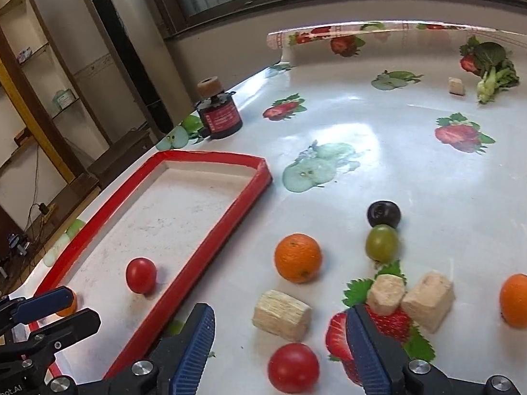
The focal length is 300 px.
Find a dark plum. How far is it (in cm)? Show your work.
Location: (384, 214)
Endpoints: (366, 212), (401, 215)
Size in the image = sqrt((401 - 366)**2 + (215 - 212)**2) = 35 px
True size ~ 2.7 cm
Distance from the camera = focal length * true size / size in the image = 300 * 2.7 / 35 = 23.1 cm
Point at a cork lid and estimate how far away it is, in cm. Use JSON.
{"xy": [210, 86], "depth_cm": 37.3}
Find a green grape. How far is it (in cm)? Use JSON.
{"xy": [382, 243], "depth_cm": 20.1}
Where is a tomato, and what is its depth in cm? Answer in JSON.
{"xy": [141, 274], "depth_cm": 24.7}
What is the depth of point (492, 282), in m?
0.172
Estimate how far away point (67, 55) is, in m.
1.375
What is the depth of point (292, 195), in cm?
29.4
